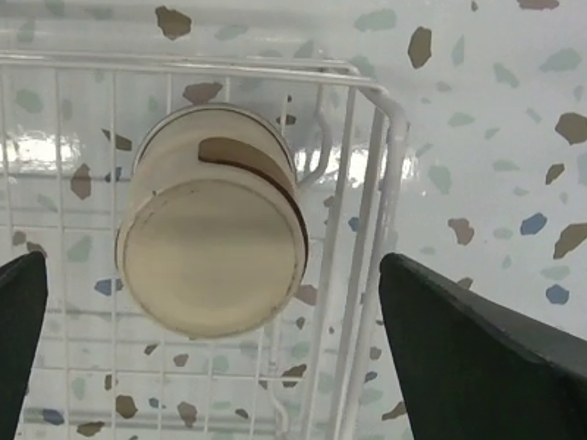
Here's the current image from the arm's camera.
What distance is the beige cup from the robot's fingertips?
4.3 cm
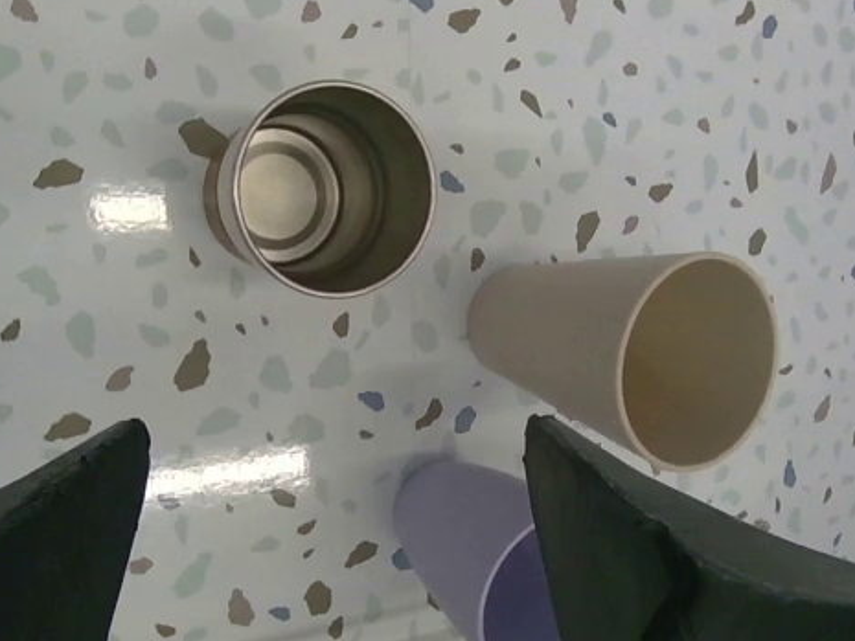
What distance is the beige cup at pixel (653, 349) from the robot's fingertips?
23.6 cm
